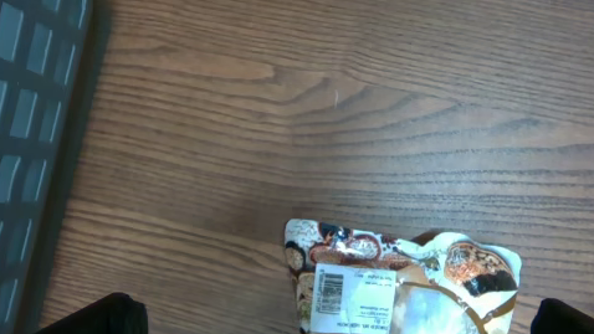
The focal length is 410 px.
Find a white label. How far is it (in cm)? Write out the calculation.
Position in the image: (352, 291)
Opposite edges: (314, 297), (393, 304)
Apparent size = sqrt((393 - 314)**2 + (304 - 297)**2) = 79 px
Physical size ~ 4.7 cm
Depth = focal length * physical size / apparent size = 410 * 4.7 / 79 = 24.4 cm
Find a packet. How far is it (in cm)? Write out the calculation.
Position in the image: (404, 303)
Opposite edges: (297, 308), (512, 308)
Apparent size = 512 - 297 = 215 px
Physical size ~ 13.6 cm
Depth = focal length * physical size / apparent size = 410 * 13.6 / 215 = 25.9 cm
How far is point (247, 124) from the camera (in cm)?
28.3
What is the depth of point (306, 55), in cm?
28.4
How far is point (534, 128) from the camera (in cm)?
27.3
